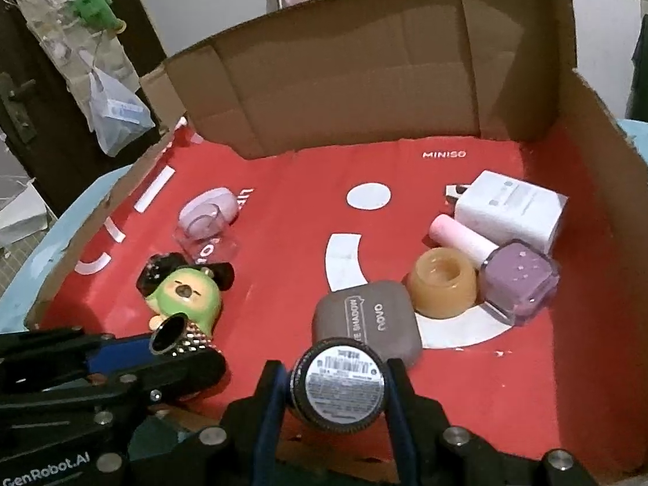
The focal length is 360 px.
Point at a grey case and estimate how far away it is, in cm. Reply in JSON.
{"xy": [375, 315], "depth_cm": 16.4}
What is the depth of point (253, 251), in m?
0.250
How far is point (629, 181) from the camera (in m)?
0.112
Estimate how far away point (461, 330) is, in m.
0.167
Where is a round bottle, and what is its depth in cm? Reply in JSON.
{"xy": [339, 378], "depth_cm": 10.7}
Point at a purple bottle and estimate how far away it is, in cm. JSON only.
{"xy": [520, 278], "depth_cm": 15.4}
